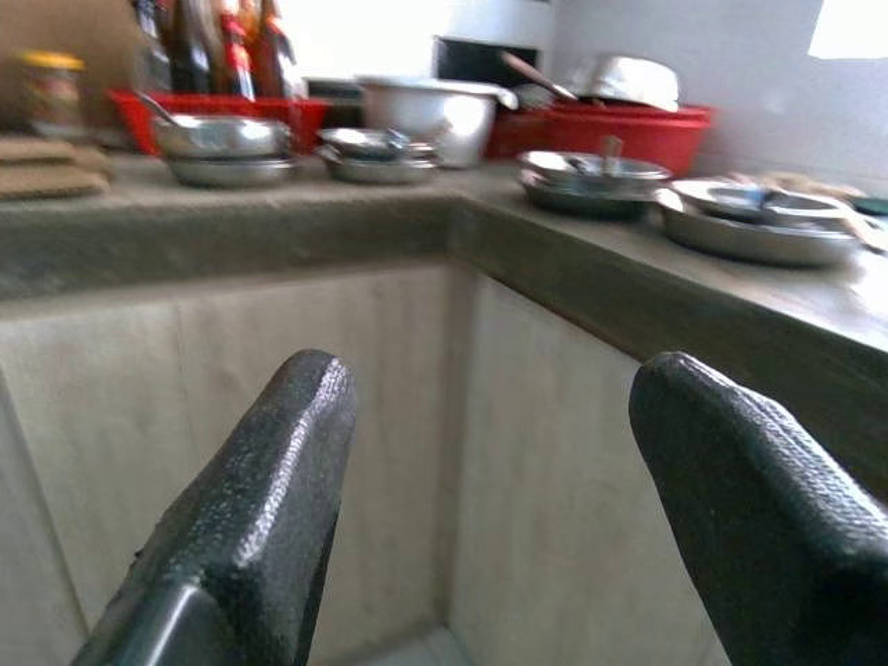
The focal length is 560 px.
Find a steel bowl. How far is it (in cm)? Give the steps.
Position in the image: (201, 138)
Opposite edges: (154, 136), (290, 136)
Size in the image = 290 - 154 = 136 px
True size ≈ 14.7 cm
Distance from the camera = focal length × true size / size in the image = 560 × 14.7 / 136 = 60.5 cm
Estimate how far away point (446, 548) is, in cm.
95.8
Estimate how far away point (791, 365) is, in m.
0.374
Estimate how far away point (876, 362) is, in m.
0.331
